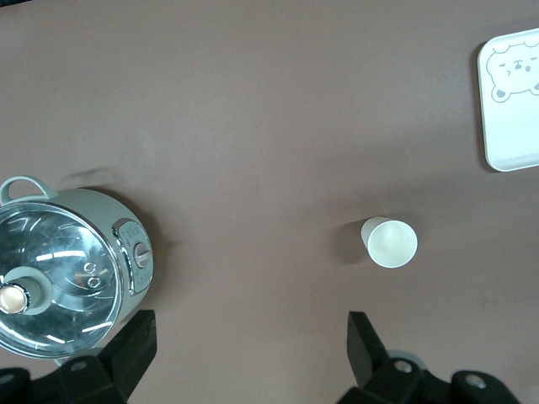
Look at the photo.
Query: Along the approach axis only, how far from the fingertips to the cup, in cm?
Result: 36.4
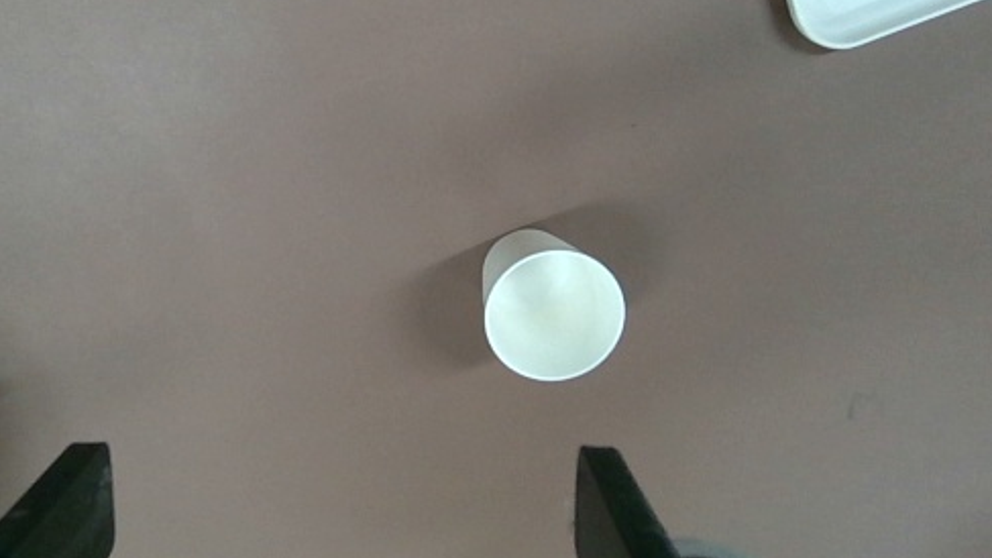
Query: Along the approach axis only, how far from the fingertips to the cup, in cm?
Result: 31.0
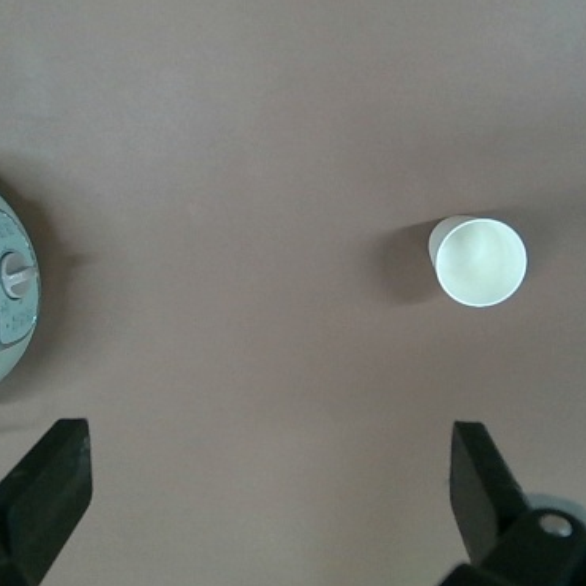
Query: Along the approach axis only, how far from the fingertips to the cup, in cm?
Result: 39.1
